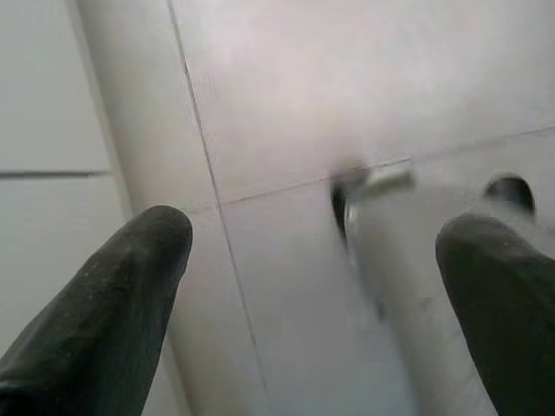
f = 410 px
### How far away does the point at (220, 178) sit from the point where this was shot? (Unit: millimetres)
The depth is 660 mm.

### The point at (224, 54) is how far from the camera? (Unit: millimetres)
About 643 mm from the camera.

### How far from the point at (497, 259) is the point at (253, 406)? (Unit: millimetres)
I'd say 691 mm.

### At what distance from the camera does the point at (225, 211) appear? (Unit: millimetres)
About 663 mm.

### Find the distance between the point at (497, 259) and the camera. (Unit: millimetres)
78 mm or so.

